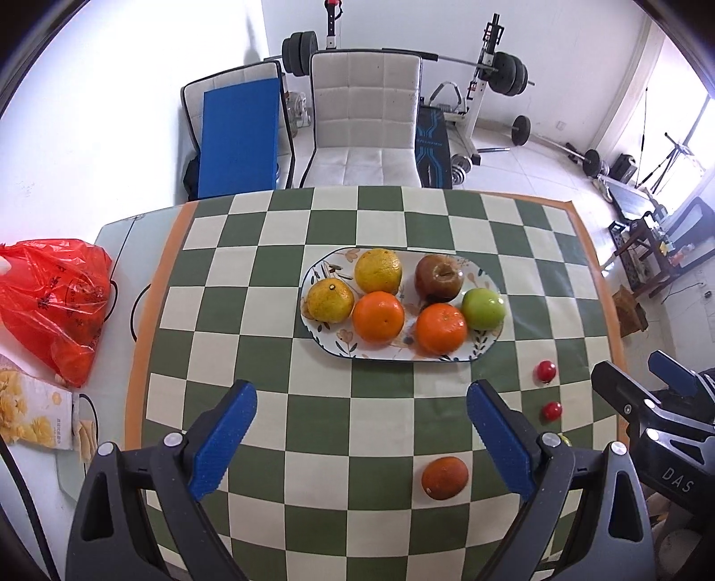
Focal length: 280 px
how far away is the oval floral plate located at (485, 346) from the blue-padded chair located at (239, 139)
A. 94.0 cm
B. 148.8 cm
Answer:
A
Which one's further back, the green apple located at (484, 308) or the dark orange fruit located at (444, 477)?
A. the dark orange fruit
B. the green apple
Answer:
B
Give me the range from the camera to the brown apple located at (437, 276).
A. 22.5 cm
B. 32.5 cm
C. 15.6 cm
Answer:
B
I'm wondering how far the white chair located at (363, 129) is from the green apple located at (484, 308).
A. 55.9 cm
B. 148.4 cm
C. 91.1 cm
Answer:
C
Next, the distance between the brown apple located at (437, 276) and the dark orange fruit located at (444, 477).
A. 39.3 cm
B. 23.5 cm
Answer:
B
From where this photo was taken, how far away is the white chair located at (363, 129)?
A. 90.4 cm
B. 42.7 cm
Answer:
A
What's farther from the viewpoint: the blue-padded chair located at (239, 139) or the oval floral plate located at (485, 346)?
A. the blue-padded chair
B. the oval floral plate
Answer:
A
What is the depth value of pixel (277, 332)?
A. 16.7 cm
B. 7.7 cm
C. 35.9 cm
Answer:
C
